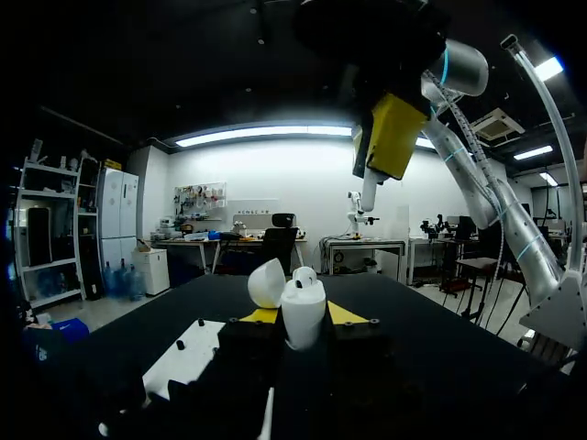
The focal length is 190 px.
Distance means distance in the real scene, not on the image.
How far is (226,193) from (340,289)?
10.039 ft

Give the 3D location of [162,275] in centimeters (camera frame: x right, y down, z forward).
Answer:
(-206.5, 64.0, 215.5)

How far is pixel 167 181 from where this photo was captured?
307.1 cm

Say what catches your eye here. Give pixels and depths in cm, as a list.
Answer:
- earbud case [303,313]: 8.8 cm

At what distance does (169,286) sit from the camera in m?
2.286

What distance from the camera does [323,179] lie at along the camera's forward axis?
3131 millimetres

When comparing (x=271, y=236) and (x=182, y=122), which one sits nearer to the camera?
(x=271, y=236)

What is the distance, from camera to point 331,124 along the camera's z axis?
8.612ft

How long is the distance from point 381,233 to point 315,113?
92.62 inches

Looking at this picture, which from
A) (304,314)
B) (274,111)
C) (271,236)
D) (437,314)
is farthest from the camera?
(274,111)

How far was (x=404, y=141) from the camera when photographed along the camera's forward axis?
0.077m

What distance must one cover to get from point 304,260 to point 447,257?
2.374 metres

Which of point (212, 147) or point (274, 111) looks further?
point (212, 147)

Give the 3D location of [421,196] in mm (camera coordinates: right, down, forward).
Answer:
(2142, -641, 3134)

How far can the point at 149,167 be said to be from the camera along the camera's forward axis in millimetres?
2531

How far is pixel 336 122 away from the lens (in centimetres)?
262.1

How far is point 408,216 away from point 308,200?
160.0 cm

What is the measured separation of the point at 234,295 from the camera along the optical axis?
1.520 ft
